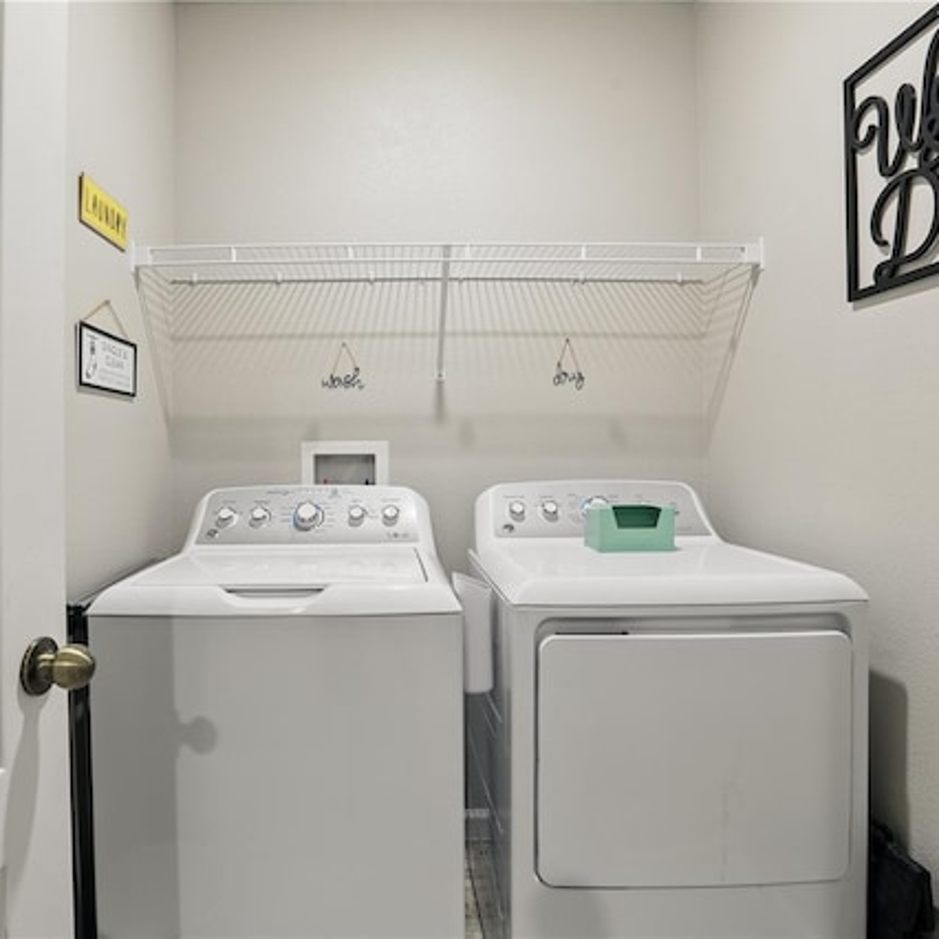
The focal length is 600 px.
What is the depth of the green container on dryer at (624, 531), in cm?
153.7
